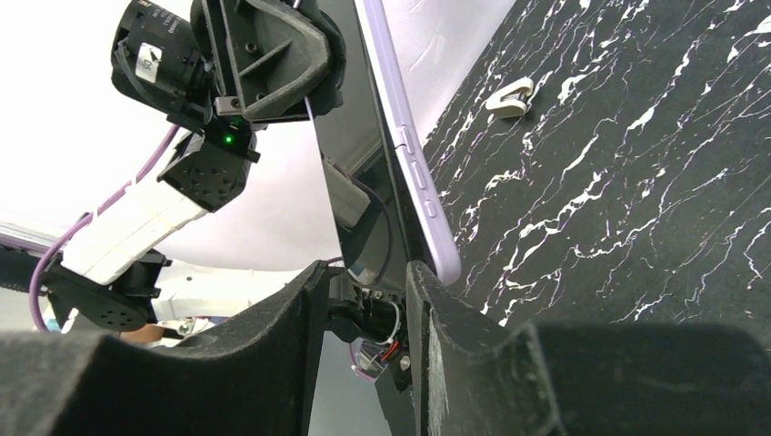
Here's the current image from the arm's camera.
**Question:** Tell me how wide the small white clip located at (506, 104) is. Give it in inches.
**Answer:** 2.4 inches

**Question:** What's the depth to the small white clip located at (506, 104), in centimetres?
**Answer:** 54.3 centimetres

